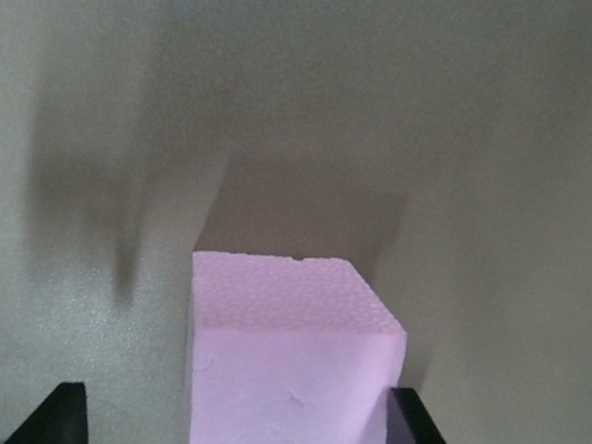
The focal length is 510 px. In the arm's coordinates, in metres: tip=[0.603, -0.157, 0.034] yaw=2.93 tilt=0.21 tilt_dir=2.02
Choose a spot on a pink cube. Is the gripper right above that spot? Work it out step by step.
Pink cube: pixel (284, 401)
Going straight down, the gripper lands at: (237, 414)
Error right in the picture ≈ 0.012 m
Error up in the picture ≈ 0.015 m
Picture right, in the arm's axes = (cos(yaw), sin(yaw)) = (cos(2.93), sin(2.93)) = (-0.978, 0.210)
Picture up, in the arm's axes = (-sin(yaw), cos(yaw)) = (-0.210, -0.978)
Move = error right × picture right + error up × picture up = 0.012 × (-0.978, 0.210) + 0.015 × (-0.210, -0.978) = (-0.015, -0.012) m
New position = tip + move = (0.603, -0.157) + (-0.015, -0.012) = (0.588, -0.169) m
Length of the move = √((-0.015)² + (-0.012)²) = 0.019 m
Lined up (within 0.02 m)? 0.019 < 0.02, so yes
